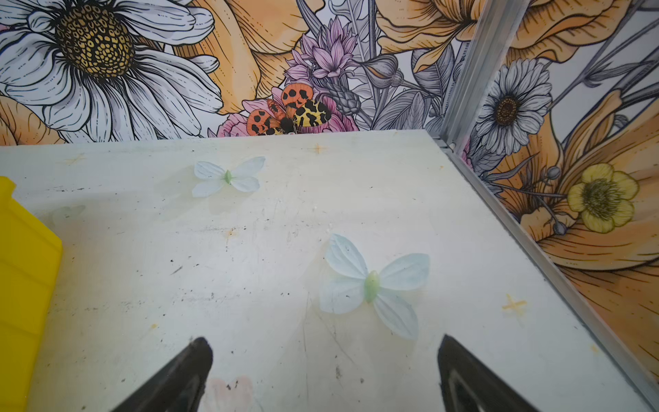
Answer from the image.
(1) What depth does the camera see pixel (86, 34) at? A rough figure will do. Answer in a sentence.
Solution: The range from the camera to pixel (86, 34) is 32 cm.
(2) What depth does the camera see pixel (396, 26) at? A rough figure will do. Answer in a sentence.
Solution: The range from the camera to pixel (396, 26) is 34 cm.
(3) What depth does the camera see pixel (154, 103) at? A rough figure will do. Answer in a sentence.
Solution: The range from the camera to pixel (154, 103) is 38 cm.
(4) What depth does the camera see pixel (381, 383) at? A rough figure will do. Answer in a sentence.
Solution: The range from the camera to pixel (381, 383) is 17 cm.
